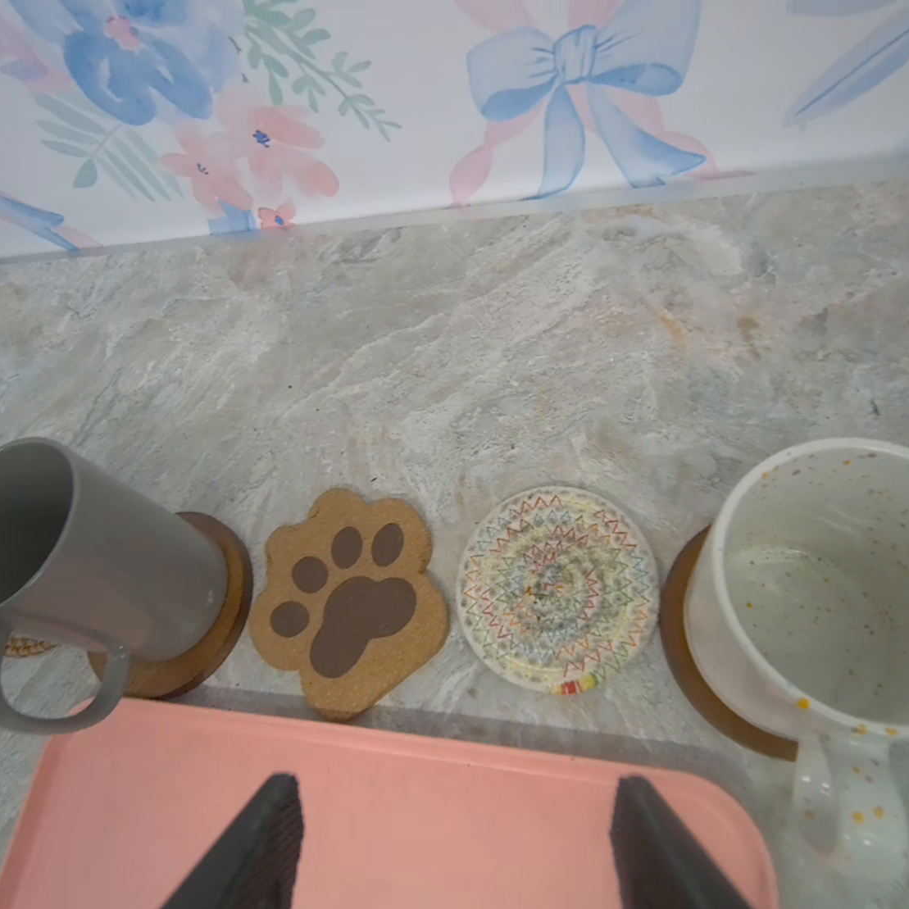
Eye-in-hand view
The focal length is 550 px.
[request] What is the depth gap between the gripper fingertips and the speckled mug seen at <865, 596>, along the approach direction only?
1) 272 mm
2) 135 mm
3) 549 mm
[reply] 2
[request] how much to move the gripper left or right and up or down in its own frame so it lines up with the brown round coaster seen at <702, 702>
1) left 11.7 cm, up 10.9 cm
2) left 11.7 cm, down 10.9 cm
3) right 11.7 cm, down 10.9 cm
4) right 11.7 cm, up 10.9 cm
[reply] 3
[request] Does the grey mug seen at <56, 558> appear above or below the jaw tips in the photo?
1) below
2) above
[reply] 2
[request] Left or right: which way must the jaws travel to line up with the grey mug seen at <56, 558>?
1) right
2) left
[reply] 2
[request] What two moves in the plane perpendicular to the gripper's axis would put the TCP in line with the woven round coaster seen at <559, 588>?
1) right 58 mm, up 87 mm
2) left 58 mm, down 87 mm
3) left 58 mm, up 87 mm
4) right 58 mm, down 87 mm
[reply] 4
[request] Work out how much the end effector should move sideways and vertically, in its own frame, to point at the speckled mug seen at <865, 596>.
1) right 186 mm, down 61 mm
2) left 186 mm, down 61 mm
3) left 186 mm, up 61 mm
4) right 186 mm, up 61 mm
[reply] 1
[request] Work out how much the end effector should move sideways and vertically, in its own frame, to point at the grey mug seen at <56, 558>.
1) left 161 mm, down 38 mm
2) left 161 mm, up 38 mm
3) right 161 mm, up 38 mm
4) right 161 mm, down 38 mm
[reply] 1
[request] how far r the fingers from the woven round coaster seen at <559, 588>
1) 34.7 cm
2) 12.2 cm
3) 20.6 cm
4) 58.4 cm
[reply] 3
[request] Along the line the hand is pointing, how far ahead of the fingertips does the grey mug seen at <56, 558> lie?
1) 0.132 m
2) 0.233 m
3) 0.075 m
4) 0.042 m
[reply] 1
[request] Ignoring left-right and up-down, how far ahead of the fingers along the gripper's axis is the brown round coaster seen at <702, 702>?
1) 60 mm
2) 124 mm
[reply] 2
